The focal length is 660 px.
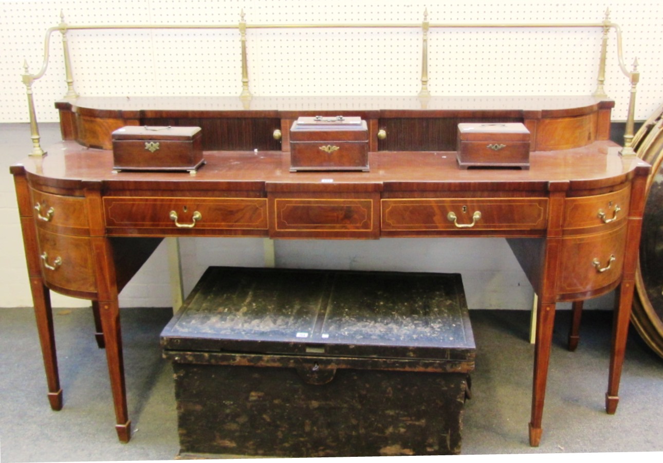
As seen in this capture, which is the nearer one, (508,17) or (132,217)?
(132,217)

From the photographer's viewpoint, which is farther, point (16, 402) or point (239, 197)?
point (16, 402)

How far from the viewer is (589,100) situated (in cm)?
299

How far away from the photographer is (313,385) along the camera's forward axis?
8.07 feet

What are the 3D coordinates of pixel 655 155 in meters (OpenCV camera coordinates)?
(1.46, -0.34, 2.99)

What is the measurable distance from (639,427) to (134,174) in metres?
2.25

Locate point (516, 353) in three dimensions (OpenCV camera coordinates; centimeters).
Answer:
(91, 60, 327)

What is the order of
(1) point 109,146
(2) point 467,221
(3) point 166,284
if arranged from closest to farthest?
(2) point 467,221 → (1) point 109,146 → (3) point 166,284

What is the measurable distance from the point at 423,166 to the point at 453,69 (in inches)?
33.9

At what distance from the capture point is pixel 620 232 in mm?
2486

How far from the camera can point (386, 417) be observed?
248 cm

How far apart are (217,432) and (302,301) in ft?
1.98

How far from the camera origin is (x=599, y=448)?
2.63m

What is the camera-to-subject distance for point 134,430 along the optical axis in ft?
9.05

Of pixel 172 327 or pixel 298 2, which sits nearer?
pixel 172 327

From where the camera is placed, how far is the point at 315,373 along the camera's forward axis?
2424mm

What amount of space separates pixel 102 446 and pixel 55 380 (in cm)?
40

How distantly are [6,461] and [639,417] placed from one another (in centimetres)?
255

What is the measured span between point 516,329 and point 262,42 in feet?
6.38

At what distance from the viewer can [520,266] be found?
351 centimetres

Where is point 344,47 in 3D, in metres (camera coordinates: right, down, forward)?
(0.06, -0.88, 3.18)

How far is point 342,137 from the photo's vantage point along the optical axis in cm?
245

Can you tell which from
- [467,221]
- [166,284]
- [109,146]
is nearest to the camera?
[467,221]
